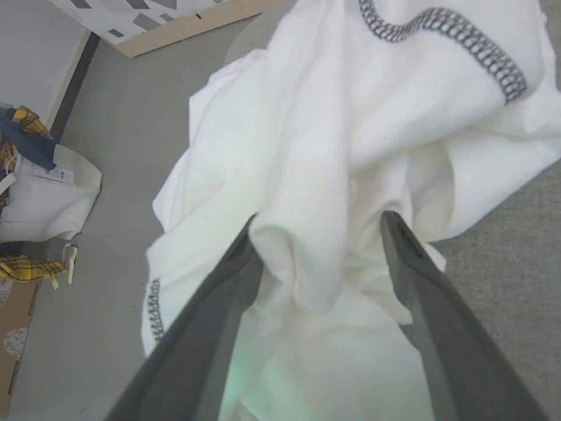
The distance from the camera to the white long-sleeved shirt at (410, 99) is 80 mm.
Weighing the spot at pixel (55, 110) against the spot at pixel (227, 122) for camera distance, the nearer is the spot at pixel (227, 122).
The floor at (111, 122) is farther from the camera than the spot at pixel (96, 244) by 175 mm.
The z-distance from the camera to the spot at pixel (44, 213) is 977 mm.
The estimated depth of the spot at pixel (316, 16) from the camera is 94 mm.
